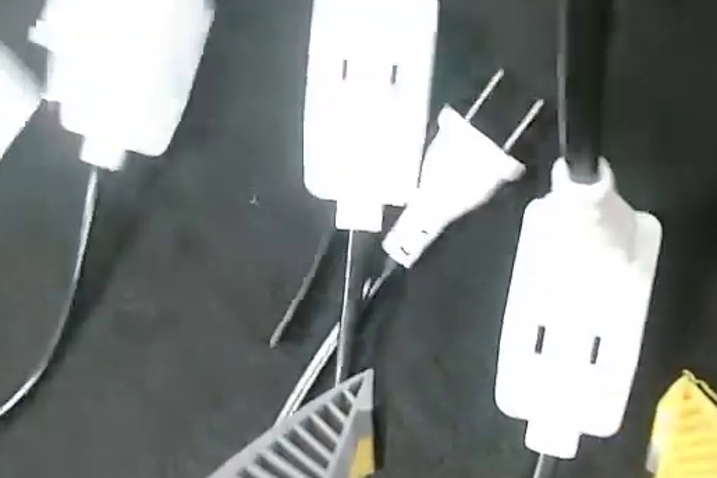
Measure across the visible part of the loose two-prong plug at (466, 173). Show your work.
Actual size ≈ 2.0 cm
Edge pixels: (425, 156), (498, 187)
Apparent size = √((498 − 425)² + (187 − 156)²) = 79 px
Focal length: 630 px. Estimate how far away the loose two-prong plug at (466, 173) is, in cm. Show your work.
Depth = focal length × actual size / apparent size = 630 × 2.0 / 79 = 15.9 cm
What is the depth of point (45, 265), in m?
0.21
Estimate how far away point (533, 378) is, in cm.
14.2
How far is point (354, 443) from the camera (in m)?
0.11
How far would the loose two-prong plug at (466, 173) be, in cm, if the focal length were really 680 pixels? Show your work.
Depth = focal length × actual size / apparent size = 680 × 2.0 / 79 = 17.2 cm
